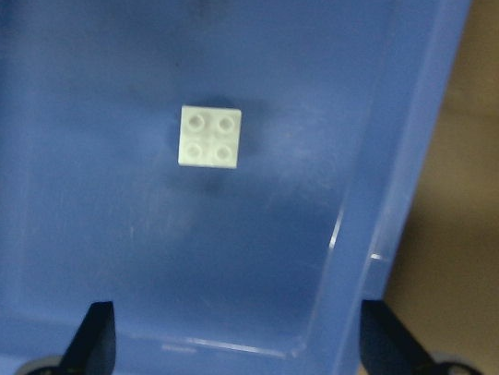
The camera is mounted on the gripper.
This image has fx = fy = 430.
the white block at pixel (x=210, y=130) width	0.035 m.
